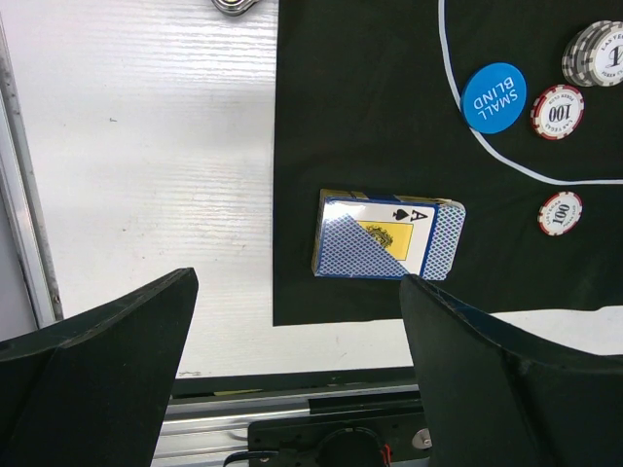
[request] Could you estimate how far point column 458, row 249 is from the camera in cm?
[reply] 33 centimeters
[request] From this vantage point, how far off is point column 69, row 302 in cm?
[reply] 30 centimeters
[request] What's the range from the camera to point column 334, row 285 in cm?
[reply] 33 centimeters
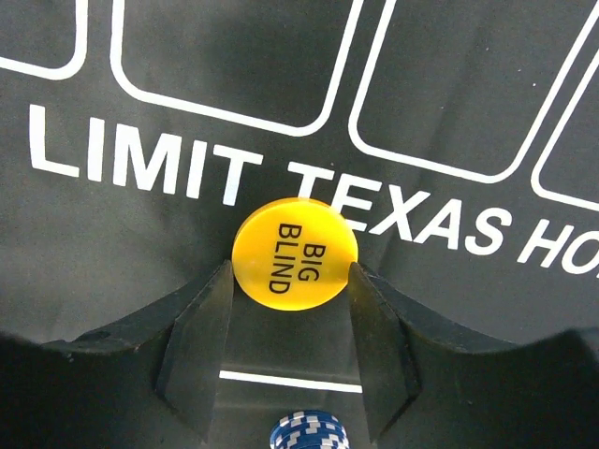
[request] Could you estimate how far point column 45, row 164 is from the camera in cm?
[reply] 12 centimeters
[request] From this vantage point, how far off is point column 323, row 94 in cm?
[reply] 12 centimeters
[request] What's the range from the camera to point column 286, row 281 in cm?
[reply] 15 centimeters
